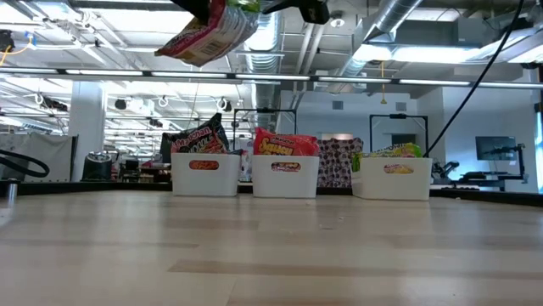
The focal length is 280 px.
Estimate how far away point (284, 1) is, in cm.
42.1
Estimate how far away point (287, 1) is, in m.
0.418
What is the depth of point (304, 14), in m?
0.493
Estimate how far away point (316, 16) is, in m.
0.475
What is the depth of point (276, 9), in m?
0.422
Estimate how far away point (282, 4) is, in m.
0.419
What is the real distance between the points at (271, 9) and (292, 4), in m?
0.034
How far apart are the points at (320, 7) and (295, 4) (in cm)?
4.3
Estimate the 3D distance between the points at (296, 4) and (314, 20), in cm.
5.8
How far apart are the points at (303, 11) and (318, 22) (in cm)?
4.5
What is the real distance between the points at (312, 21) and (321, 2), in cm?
4.2
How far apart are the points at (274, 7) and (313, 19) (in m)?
0.088
